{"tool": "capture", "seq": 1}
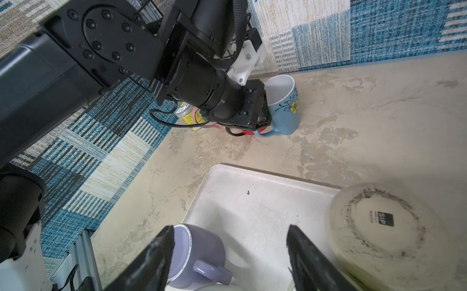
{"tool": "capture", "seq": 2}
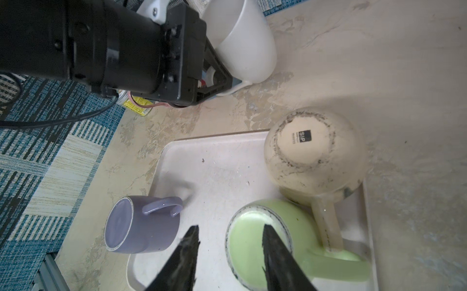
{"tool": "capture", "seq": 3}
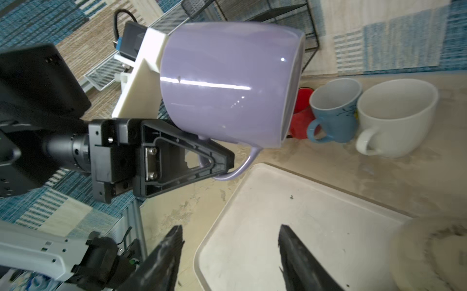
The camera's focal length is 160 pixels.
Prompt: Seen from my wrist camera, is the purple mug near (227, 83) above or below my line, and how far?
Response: up by 2.9 inches

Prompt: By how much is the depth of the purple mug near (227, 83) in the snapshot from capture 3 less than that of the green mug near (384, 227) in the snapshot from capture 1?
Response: 2.0 inches

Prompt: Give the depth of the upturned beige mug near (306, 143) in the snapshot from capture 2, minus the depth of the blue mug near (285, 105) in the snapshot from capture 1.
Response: -6.0 inches

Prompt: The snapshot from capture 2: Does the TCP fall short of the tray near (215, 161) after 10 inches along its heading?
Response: no

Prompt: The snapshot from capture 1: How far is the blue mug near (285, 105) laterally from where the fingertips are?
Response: right by 4.1 inches

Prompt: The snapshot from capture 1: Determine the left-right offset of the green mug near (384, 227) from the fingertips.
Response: right by 5.5 inches

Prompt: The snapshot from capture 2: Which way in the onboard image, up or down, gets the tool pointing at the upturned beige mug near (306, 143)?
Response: up

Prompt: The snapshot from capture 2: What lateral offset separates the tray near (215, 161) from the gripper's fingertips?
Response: left by 1.1 inches

